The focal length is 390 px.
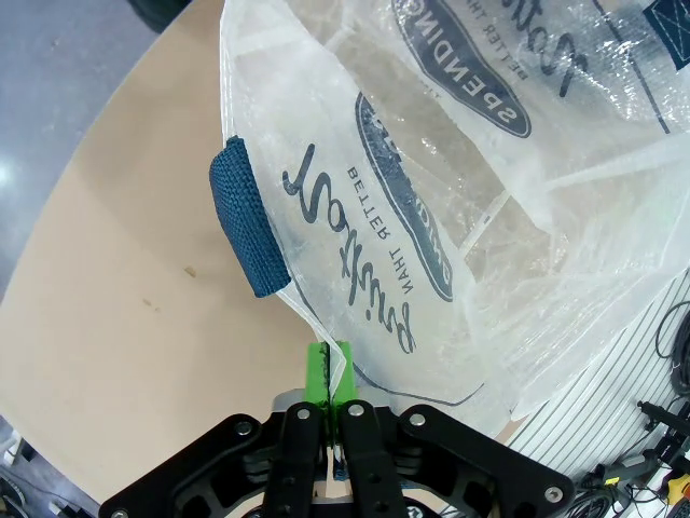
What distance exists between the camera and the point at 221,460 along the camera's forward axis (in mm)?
88

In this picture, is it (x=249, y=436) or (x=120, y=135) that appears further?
(x=120, y=135)

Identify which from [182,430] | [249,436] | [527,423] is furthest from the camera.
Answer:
[527,423]

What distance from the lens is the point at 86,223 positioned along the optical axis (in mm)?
356

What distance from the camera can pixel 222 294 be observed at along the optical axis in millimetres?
375

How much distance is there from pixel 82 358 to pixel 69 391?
55 mm

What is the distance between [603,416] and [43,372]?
91.6 cm

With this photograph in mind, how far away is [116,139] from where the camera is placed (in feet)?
1.142

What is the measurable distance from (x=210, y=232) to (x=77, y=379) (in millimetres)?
251

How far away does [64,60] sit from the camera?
3.604ft

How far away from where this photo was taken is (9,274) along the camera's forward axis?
46.59 inches

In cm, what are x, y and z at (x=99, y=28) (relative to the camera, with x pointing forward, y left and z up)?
(109.6, 95.0, 91.1)

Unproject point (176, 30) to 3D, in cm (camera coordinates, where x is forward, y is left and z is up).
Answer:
(33.9, 18.1, 25.0)

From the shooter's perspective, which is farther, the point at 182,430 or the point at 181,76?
the point at 182,430

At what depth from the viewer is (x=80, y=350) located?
37.0cm

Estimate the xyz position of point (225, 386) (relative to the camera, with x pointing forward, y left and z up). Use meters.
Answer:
(0.386, 0.126, -0.130)

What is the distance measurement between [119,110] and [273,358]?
1.023ft

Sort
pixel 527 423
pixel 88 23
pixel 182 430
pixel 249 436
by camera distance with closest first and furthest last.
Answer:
pixel 249 436 → pixel 182 430 → pixel 527 423 → pixel 88 23

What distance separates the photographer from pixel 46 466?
1.315m

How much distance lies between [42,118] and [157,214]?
1360 millimetres

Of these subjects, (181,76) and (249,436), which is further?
(181,76)

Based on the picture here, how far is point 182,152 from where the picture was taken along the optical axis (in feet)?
1.167

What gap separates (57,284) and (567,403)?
0.787 metres
